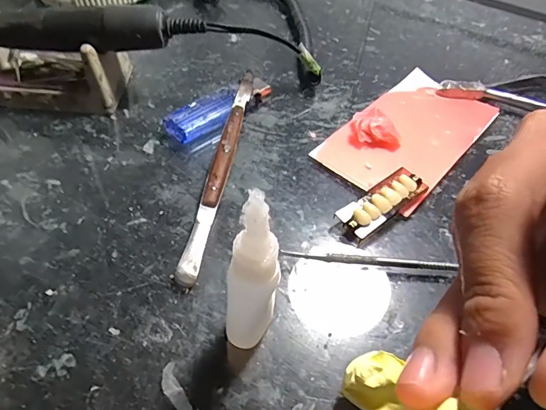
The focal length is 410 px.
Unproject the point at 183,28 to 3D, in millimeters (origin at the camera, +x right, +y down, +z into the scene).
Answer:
(-59, -115, 269)

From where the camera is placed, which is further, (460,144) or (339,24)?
(339,24)

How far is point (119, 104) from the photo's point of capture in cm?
29.6

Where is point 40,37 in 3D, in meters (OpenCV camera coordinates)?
(-0.151, -0.109, 0.267)

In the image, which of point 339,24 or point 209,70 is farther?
point 339,24

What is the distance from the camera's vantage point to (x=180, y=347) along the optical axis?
189 mm

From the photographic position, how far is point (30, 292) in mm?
199

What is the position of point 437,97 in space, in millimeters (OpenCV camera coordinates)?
(130, -85, 326)

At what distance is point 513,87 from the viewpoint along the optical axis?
34.0cm

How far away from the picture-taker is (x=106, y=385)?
0.576 feet

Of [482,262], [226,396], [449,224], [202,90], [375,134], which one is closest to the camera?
[482,262]

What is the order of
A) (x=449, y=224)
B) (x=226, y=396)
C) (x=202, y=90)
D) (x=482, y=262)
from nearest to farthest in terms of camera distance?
1. (x=482, y=262)
2. (x=226, y=396)
3. (x=449, y=224)
4. (x=202, y=90)

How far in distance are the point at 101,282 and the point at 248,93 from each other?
164mm

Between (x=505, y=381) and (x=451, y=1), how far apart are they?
0.473 m

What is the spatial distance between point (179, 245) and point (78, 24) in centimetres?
15.8

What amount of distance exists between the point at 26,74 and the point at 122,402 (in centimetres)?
24.4

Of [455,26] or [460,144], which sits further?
[455,26]

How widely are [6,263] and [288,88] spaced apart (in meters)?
0.225

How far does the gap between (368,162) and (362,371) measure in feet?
0.478

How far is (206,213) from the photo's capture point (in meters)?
0.231

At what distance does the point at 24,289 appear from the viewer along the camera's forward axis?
201 millimetres

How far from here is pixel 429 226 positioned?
0.245m

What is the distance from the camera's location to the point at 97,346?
18.9 centimetres
